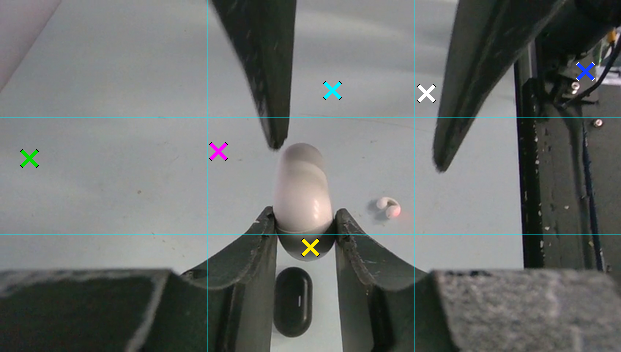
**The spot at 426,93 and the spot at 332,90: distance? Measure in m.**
0.129 m

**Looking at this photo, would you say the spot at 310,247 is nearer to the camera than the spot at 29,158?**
Yep

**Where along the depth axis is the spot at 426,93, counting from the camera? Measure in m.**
0.430 m

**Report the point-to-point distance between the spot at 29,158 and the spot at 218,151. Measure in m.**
0.243 m

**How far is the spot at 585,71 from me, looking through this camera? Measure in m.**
0.428 m

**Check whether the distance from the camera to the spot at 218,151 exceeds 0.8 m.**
Nope

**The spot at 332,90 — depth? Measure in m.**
0.433 m

